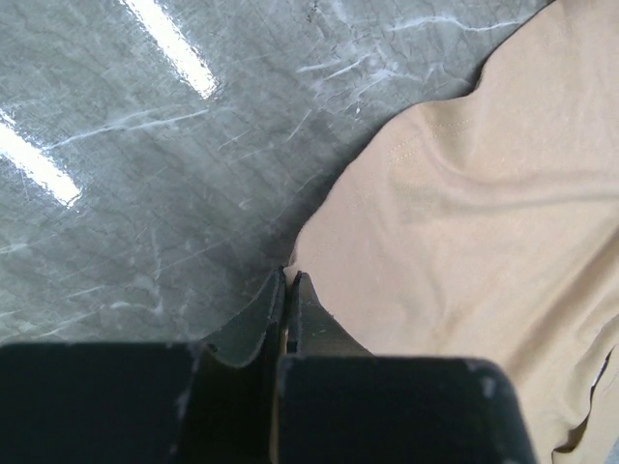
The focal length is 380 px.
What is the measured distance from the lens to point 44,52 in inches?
5.77

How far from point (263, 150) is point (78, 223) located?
92mm

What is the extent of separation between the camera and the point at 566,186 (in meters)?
0.276

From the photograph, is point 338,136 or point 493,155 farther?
point 493,155

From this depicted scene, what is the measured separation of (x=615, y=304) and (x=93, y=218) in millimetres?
411

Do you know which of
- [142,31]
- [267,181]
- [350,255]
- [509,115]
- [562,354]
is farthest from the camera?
[562,354]

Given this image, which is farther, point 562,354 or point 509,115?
point 562,354

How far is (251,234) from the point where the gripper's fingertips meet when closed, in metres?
0.060

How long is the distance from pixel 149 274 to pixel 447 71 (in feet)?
0.654

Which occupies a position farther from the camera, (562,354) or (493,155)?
(562,354)

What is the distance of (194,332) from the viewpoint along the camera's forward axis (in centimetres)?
20.4

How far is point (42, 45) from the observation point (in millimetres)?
146

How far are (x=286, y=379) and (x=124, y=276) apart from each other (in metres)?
0.173

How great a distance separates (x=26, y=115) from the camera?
0.492 ft

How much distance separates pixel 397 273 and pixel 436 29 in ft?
0.467

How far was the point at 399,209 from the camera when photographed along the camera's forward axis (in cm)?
22.5

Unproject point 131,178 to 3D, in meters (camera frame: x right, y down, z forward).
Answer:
(-0.080, -0.026, 0.171)

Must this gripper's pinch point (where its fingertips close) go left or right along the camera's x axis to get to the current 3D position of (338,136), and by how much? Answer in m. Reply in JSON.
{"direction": "right", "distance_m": 0.023}

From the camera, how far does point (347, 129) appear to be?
8.07 inches

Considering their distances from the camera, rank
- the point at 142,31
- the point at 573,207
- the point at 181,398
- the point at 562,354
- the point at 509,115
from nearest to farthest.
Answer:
1. the point at 181,398
2. the point at 142,31
3. the point at 509,115
4. the point at 573,207
5. the point at 562,354

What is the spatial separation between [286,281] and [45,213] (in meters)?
0.113

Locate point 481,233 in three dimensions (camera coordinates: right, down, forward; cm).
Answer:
(11.8, -0.1, 25.8)

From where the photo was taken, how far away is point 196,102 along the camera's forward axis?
173 millimetres

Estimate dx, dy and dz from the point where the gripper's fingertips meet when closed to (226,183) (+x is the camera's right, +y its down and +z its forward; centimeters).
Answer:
(-3.5, -4.3, 3.9)

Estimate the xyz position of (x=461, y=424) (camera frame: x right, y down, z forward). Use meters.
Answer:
(0.012, 0.015, 0.030)

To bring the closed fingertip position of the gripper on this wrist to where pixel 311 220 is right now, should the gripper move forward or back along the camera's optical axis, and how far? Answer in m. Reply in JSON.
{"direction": "forward", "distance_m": 0.053}

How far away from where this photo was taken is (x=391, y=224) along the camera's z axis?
22.7 centimetres
